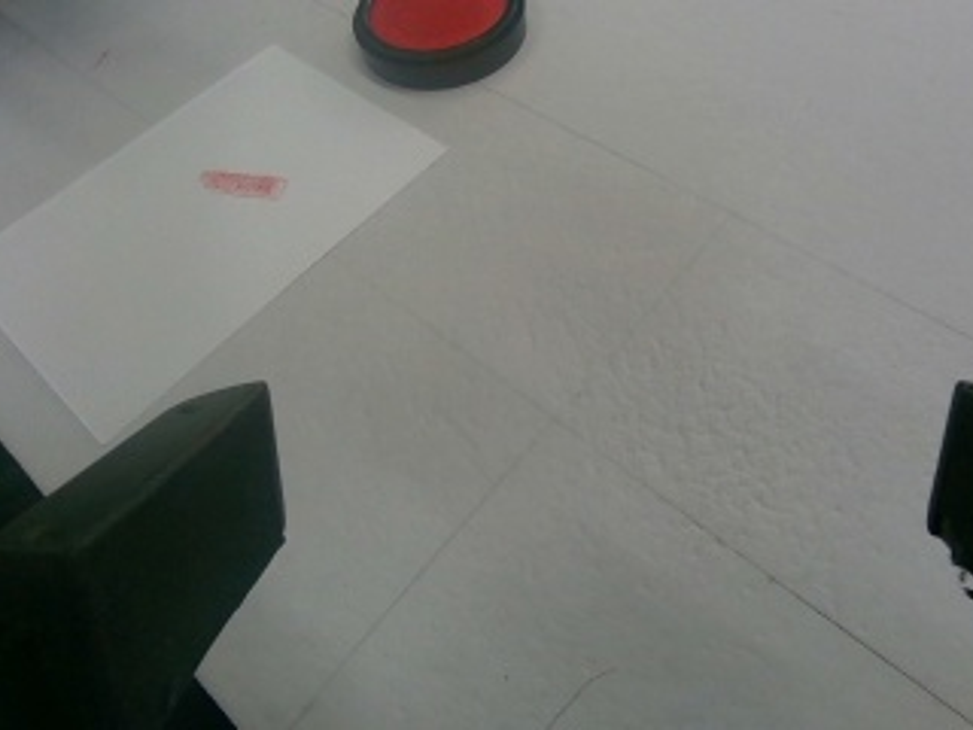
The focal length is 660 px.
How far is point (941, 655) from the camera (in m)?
0.150
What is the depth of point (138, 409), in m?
0.199
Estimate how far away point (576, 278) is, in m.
0.208
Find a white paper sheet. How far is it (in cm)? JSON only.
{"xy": [120, 281], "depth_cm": 22.3}
